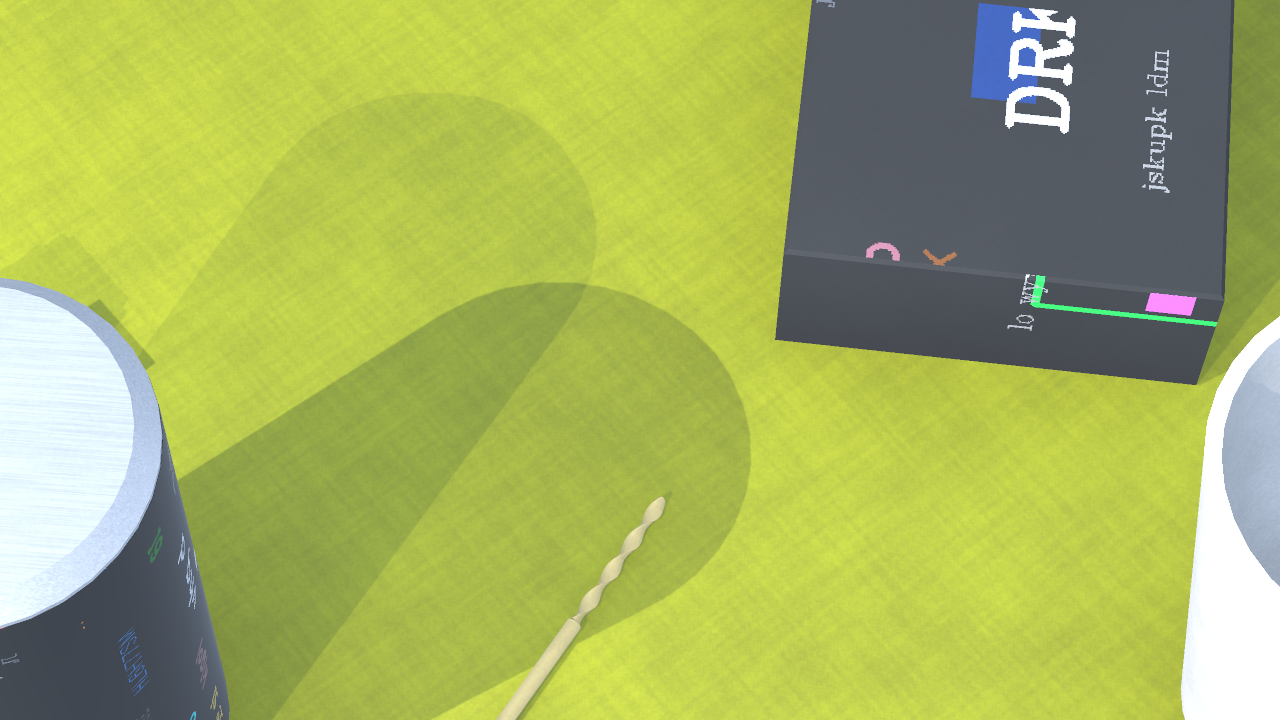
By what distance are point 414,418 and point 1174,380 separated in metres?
0.157

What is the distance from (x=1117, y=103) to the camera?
666 millimetres

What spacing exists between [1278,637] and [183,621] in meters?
0.189

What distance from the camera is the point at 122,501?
1.716ft

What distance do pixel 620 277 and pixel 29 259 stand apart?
125 mm

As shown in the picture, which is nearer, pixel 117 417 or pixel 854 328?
pixel 117 417

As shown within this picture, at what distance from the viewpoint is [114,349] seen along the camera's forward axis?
0.537m

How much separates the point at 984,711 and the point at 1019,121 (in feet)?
0.396

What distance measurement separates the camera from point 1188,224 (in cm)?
65.2

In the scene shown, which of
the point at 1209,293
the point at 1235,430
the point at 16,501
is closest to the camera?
the point at 16,501

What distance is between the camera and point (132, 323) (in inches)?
26.72

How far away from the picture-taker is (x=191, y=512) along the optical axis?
65.7 cm

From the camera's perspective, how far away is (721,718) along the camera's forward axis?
2.089 ft

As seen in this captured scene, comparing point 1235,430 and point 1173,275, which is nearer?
point 1235,430

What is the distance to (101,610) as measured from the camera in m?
0.530

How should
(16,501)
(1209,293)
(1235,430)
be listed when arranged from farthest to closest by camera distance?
(1209,293), (1235,430), (16,501)

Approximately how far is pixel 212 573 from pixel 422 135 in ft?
0.367

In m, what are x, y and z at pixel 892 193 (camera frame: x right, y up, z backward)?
(0.051, 0.034, -0.654)

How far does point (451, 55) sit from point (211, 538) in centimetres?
12.6

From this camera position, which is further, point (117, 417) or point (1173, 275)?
point (1173, 275)

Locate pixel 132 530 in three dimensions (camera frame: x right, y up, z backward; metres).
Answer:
(-0.082, -0.027, -0.524)

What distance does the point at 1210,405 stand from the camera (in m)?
0.672

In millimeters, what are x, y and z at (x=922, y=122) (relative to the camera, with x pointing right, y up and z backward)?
(58, 48, -663)
